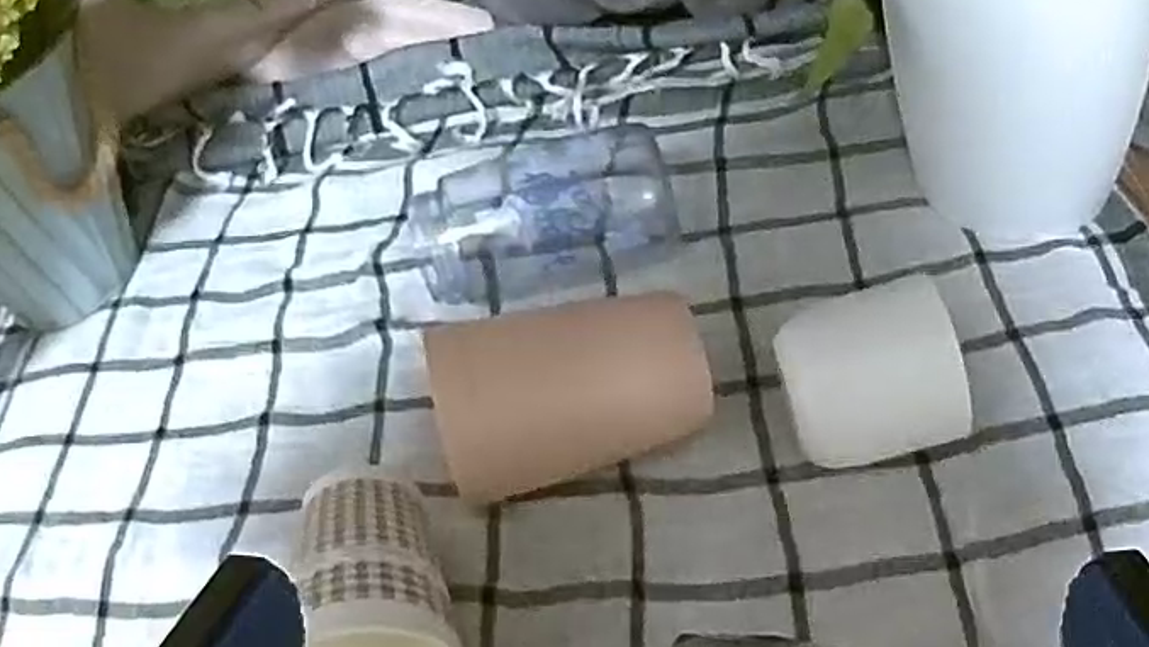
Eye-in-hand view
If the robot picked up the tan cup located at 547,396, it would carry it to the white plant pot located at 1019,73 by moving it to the right in the frame.
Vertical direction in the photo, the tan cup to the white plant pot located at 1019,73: up.
